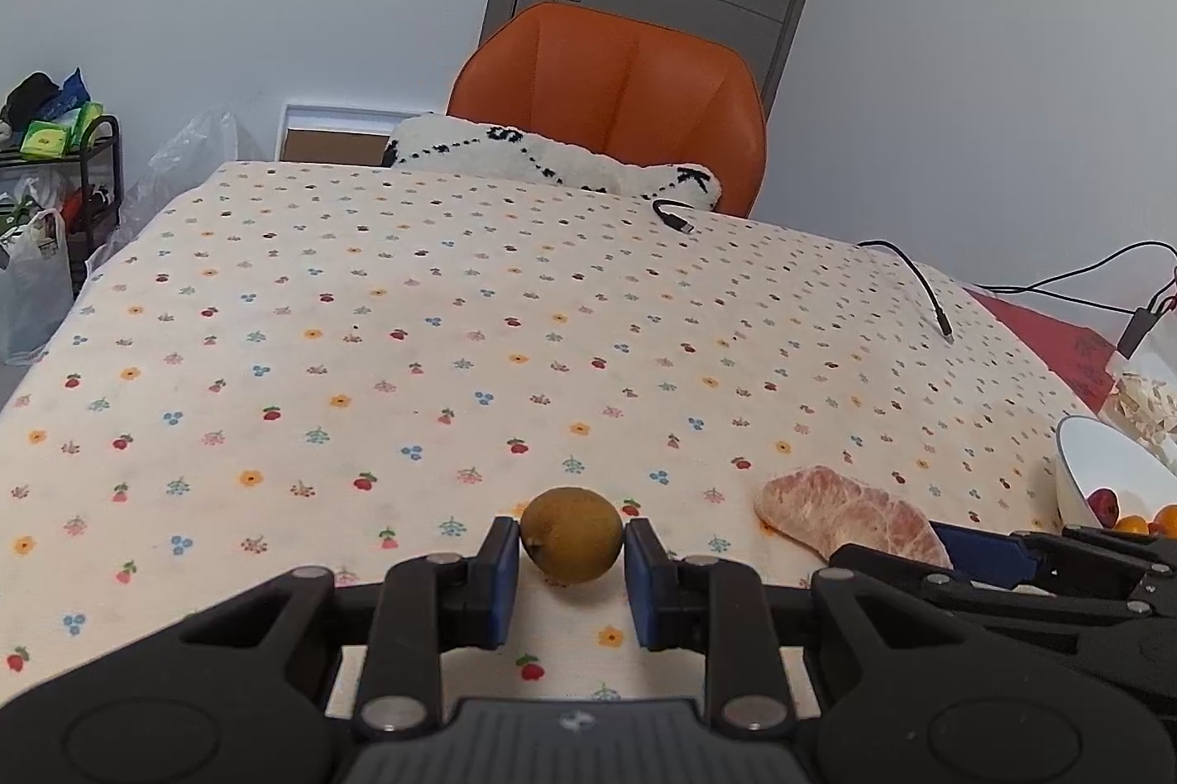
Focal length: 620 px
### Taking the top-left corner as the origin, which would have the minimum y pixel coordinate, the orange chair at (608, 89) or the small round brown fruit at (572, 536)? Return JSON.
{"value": "the orange chair"}

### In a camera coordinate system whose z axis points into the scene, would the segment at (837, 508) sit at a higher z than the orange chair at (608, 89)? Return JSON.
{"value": "no"}

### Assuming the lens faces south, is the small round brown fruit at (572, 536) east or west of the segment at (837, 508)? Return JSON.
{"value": "east"}

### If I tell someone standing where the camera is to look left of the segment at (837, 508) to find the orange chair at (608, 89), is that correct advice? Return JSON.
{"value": "yes"}

